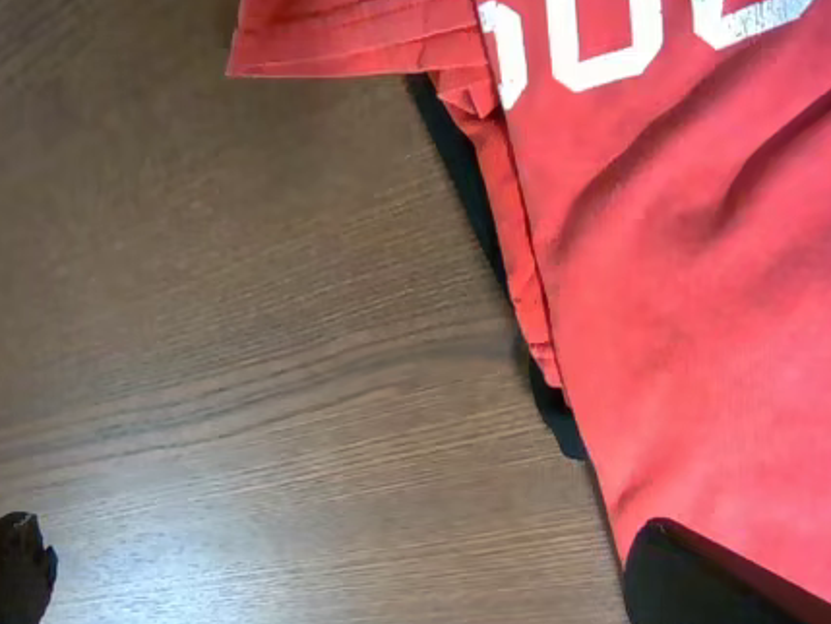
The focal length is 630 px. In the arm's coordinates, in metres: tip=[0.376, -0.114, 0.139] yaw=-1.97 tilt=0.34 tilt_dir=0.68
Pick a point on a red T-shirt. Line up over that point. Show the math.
Red T-shirt: pixel (706, 113)
Spot straight below the gripper: (460, 312)
Offset right in the picture ≈ 0.064 m
Offset up in the picture ≈ 0.068 m
Picture right, in the arm's axes = (cos(yaw), sin(yaw)) = (cos(-1.97), sin(-1.97)) = (-0.389, -0.921)
Picture up, in the arm's axes = (-sin(yaw), cos(yaw)) = (0.921, -0.389)
Move = offset right · picture right + offset up · picture up = 0.064 · (-0.389, -0.921) + 0.068 · (0.921, -0.389) = (0.038, -0.085) m
Goal = tip + move = (0.376, -0.114) + (0.038, -0.085) = (0.414, -0.199) m
Distance to move = √(0.038² + (-0.085)²) = 0.093 m
Already lined up (within 0.02 m)? 0.093 ≥ 0.02, so no
